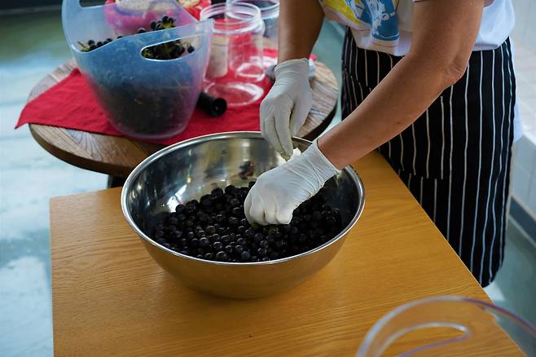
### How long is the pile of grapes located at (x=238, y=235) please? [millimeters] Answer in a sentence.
Measured along its longest side, the pile of grapes located at (x=238, y=235) is about 285 millimeters.

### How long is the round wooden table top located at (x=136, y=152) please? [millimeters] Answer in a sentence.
Measured along its longest side, the round wooden table top located at (x=136, y=152) is about 575 millimeters.

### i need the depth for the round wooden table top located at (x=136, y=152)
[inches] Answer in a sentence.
The range from the camera to the round wooden table top located at (x=136, y=152) is 69.2 inches.

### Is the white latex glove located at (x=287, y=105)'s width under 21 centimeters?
yes

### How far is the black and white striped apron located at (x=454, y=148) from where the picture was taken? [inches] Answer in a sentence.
The black and white striped apron located at (x=454, y=148) appears at a camera distance of 65.4 inches.

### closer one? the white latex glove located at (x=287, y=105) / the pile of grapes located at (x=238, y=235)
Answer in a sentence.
Of the white latex glove located at (x=287, y=105) and the pile of grapes located at (x=238, y=235), the camera is closer to the pile of grapes.

